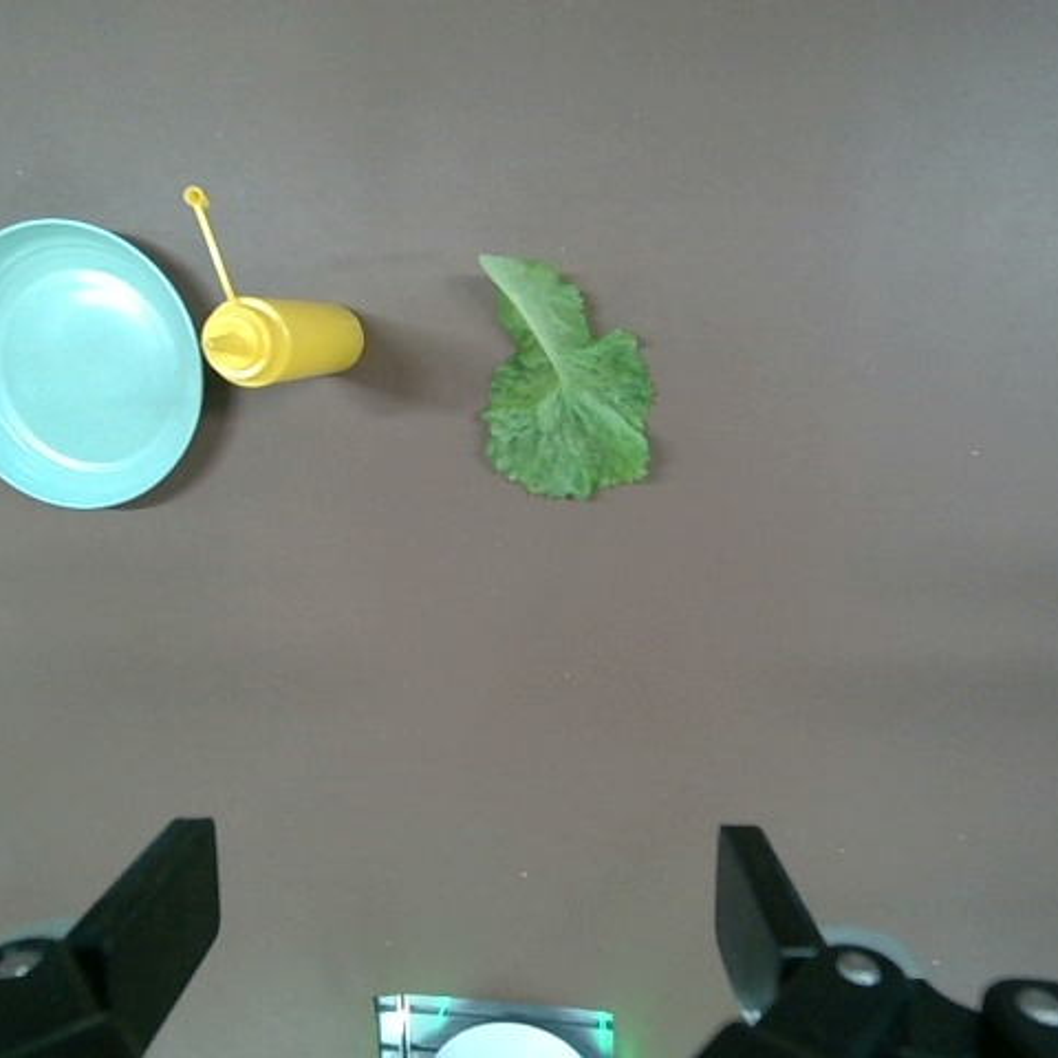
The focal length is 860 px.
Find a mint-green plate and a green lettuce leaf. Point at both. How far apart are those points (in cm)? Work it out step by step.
Mint-green plate: at (69, 362), depth ~ 61.0 cm
Green lettuce leaf: at (574, 395), depth ~ 55.9 cm
Offset in the image plane ~ 36.2 cm
Depth offset = 61.0 - 55.9 = 5.1 cm
Distance = sqrt(offset in the image plane**2 + depth offset**2) = sqrt(36.2**2 + 5.1**2) = 36.6 cm
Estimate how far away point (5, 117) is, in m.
0.582
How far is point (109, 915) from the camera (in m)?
0.117
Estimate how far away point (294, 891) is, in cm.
69.1
